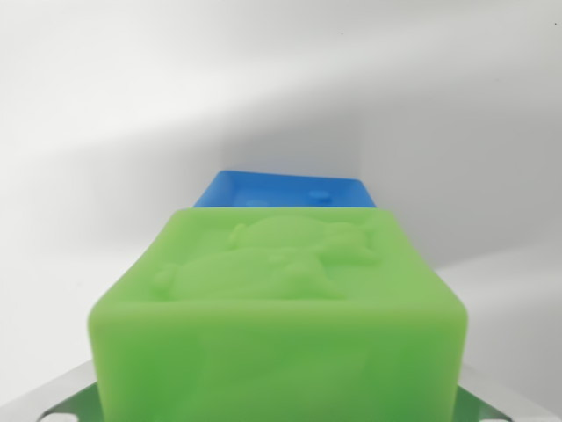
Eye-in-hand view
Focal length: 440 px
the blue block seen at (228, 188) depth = 14.9 cm
